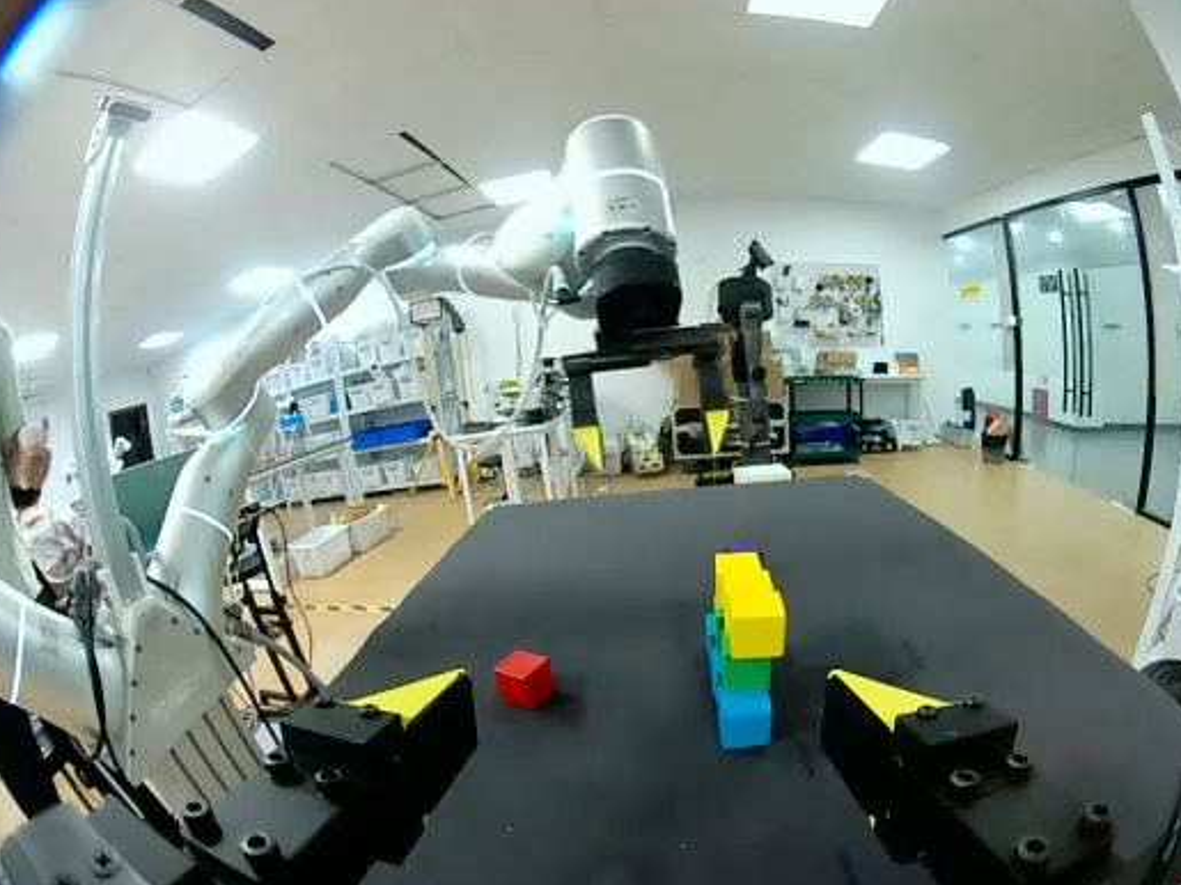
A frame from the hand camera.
the yellow cube located at (755,622) est. width (inches): 1.3
foreground pick, the red cube located at (526,675) vs the yellow cube located at (755,622): yellow cube
